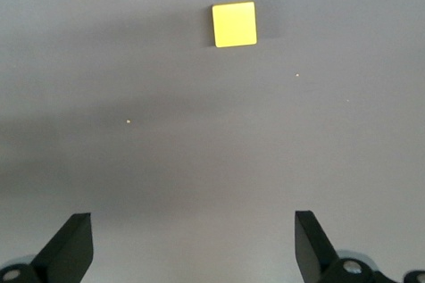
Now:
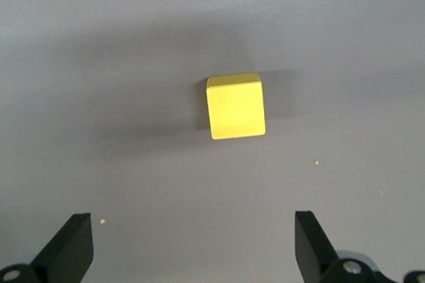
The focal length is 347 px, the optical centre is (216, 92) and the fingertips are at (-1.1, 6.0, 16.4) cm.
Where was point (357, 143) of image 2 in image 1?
[329, 59]
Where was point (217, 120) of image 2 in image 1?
[220, 30]
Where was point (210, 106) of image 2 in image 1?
[214, 20]
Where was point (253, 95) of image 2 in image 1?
[247, 11]
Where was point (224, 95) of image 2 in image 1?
[225, 11]
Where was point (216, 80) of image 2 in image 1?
[219, 4]
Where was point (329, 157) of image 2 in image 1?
[306, 70]
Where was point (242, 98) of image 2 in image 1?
[239, 14]
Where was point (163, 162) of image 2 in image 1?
[177, 72]
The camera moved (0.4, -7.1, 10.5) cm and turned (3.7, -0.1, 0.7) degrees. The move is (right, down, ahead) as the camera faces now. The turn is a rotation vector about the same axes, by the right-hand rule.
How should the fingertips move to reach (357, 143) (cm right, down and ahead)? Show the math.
In image 1: (329, 59)
Lens distortion: small
Corrected for the turn = (329, 59) rotated by (-3.7, 0.1, -0.7) degrees = (329, 80)
Shift in y = 80 - 143 = -63 px
Pixels from centre = 80 - 92 = -12 px
Depth = (focal length * move down - pixels from centre * move ahead) / shift = (347 * (-7.1) - (-12) * 10.5) / (-63) = (-2463.7 - (-126)) / (-63) = -2337.7 / (-63) = 37.1 cm
Right of the camera: about 15.2 cm
Down from the camera: about 5.5 cm
Offset = (right, down, depth) - fingertips = (15.2, 5.5, 37.1) - (-1.1, 6.0, 16.4) = (16.3, -0.5, 20.7) cm
Between the fingers? no
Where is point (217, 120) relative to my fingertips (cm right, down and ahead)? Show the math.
In image 1: (220, 30)
Lens distortion: small
Corrected for the turn = (220, 30) rotated by (-3.7, 0.1, -0.7) degrees = (220, 53)
Shift in y = 53 - 120 = -67 px
Pixels from centre = 53 - 92 = -39 px
Depth = (focal length * move down - pixels from centre * move ahead) / shift = (347 * (-7.1) - (-39) * 10.5) / (-67) = (-2463.7 - (-409.5)) / (-67) = -2054.2 / (-67) = 30.7 cm
Right of the camera = (x - centre x) * depth / focal length = (217 - 216) * 30.7 / 347 = 0.1 cm
Down from the camera = (y - centre y) * depth / focal length = (120 - 92) * 30.7 / 347 = 2.5 cm
Offset = (right, down, depth) - fingertips = (0.1, 2.5, 30.7) - (-1.1, 6.0, 16.4) = (1.2, -3.5, 14.3) cm
Between the fingers? no
